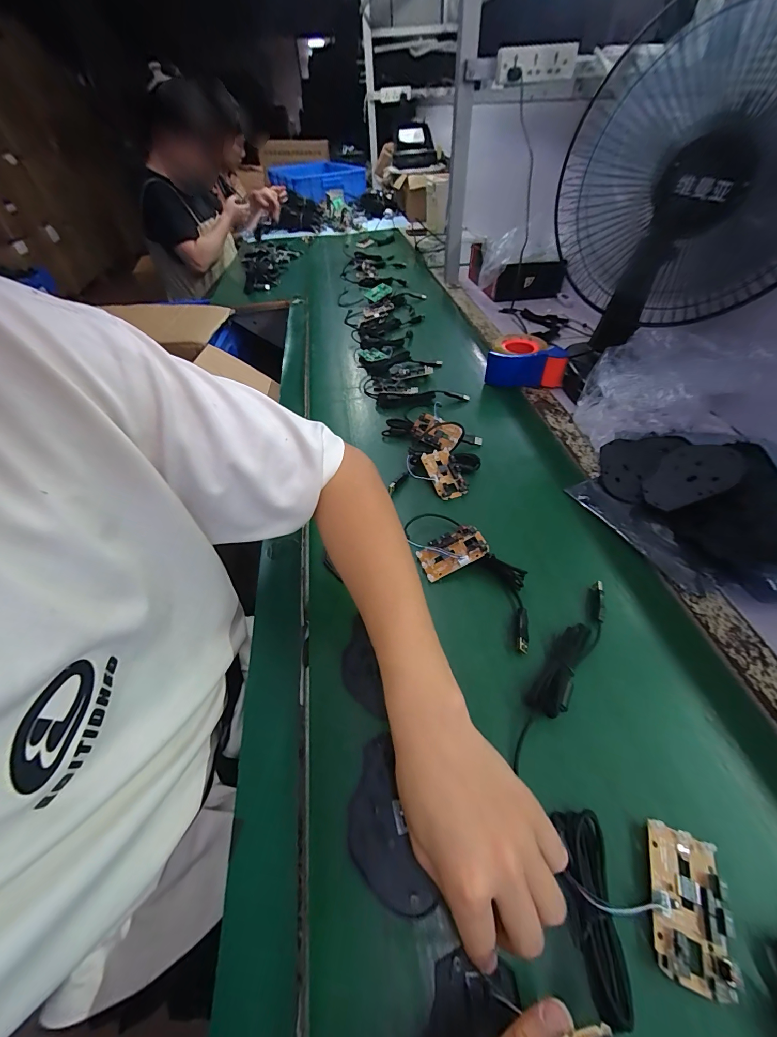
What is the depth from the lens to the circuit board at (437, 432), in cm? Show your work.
Opposite edges: (413, 424), (460, 441)
Actual size across the view ≈ 8.1 cm
Size in pixels = √((460 − 413)² + (441 − 424)²) = 50 px
Focal length ≈ 370 px
Distance = focal length × actual size / size in pixels = 370 × 8.1 / 50 = 59.9 cm
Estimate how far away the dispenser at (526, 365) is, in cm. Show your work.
Opposite edges: (486, 361), (567, 363)
Actual size across the view ≈ 16.1 cm
Size in pixels = √((567 − 486)² + (363 − 361)²) = 81 px
Distance = focal length × actual size / size in pixels = 370 × 16.1 / 81 = 73.5 cm
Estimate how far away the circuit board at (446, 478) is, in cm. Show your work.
Opposite edges: (431, 452), (457, 498)
Actual size across the view ≈ 7.7 cm
Size in pixels = √((457 − 431)² + (498 − 452)²) = 53 px
Distance = focal length × actual size / size in pixels = 370 × 7.7 / 53 = 53.8 cm
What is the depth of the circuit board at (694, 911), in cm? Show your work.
Opposite edges: (674, 828), (702, 997)
Actual size across the view ≈ 11.5 cm
Size in pixels = √((702 − 674)² + (997 − 828)²) = 171 px
Distance = focal length × actual size / size in pixels = 370 × 11.5 / 171 = 24.9 cm
